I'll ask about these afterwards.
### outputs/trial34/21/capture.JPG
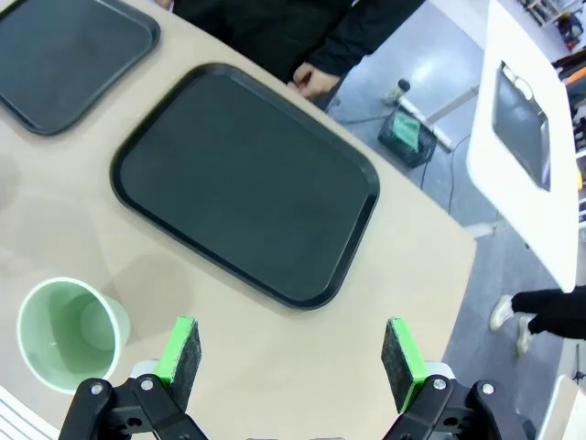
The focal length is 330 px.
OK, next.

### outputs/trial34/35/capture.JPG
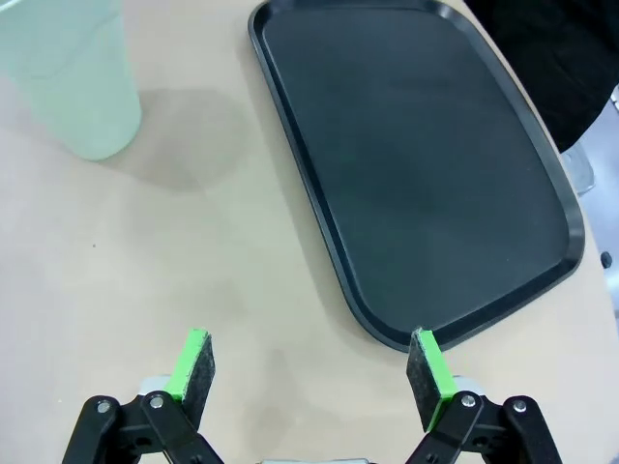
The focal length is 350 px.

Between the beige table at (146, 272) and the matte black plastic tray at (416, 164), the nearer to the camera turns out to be the beige table.
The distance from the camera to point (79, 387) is 18.4 centimetres.
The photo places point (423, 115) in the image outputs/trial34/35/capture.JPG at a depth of 28.5 centimetres.
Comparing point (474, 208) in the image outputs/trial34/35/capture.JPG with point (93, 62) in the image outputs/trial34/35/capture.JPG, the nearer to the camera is point (93, 62) in the image outputs/trial34/35/capture.JPG.
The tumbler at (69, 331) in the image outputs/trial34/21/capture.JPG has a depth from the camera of 28.1 centimetres.
